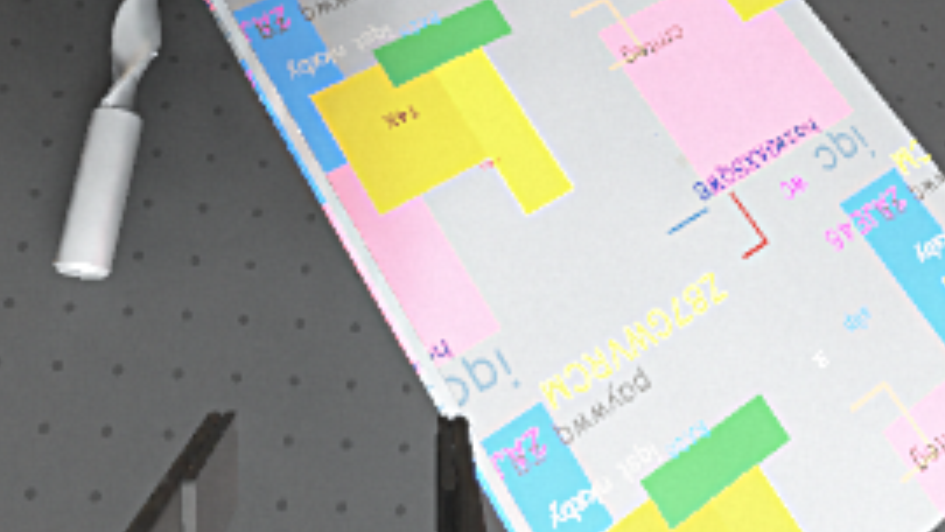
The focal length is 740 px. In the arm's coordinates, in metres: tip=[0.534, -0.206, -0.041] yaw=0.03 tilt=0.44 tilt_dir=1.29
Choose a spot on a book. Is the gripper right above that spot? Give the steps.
Book: pixel (638, 225)
Going straight down, the gripper lands at: (325, 454)
Gap right in the picture ≈ 0.073 m
Gap up in the picture ≈ 0.054 m
Picture right, in the arm's axes = (cos(yaw), sin(yaw)) = (cos(0.03), sin(0.03)) = (1.000, 0.030)
Picture up, in the arm's axes = (-sin(yaw), cos(yaw)) = (-0.030, 1.000)
Move = gap right · picture right + gap up · picture up = 0.073 · (1.000, 0.030) + 0.054 · (-0.030, 1.000) = (0.071, 0.056) m
Goal = tip + move = (0.534, -0.206) + (0.071, 0.056) = (0.605, -0.150) m
Length of the move = √(0.071² + 0.056²) = 0.090 m
Lined up (within 0.02 m)? 0.090 ≥ 0.02, so no
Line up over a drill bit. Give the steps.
Drill bit: pixel (113, 127)
Going straight down, the gripper lands at: (325, 454)
Gap right in the picture ≈ -0.058 m
Gap up in the picture ≈ 0.077 m
Picture right, in the arm's axes = (cos(yaw), sin(yaw)) = (cos(0.03), sin(0.03)) = (1.000, 0.030)
Picture up, in the arm's axes = (-sin(yaw), cos(yaw)) = (-0.030, 1.000)
Move = gap right · picture right + gap up · picture up = -0.058 · (1.000, 0.030) + 0.077 · (-0.030, 1.000) = (-0.060, 0.075) m
Goal = tip + move = (0.534, -0.206) + (-0.060, 0.075) = (0.474, -0.131) m
Length of the move = √((-0.060)² + 0.075²) = 0.096 m
Lined up before the move (within 0.02 m)? 0.096 ≥ 0.02, so no
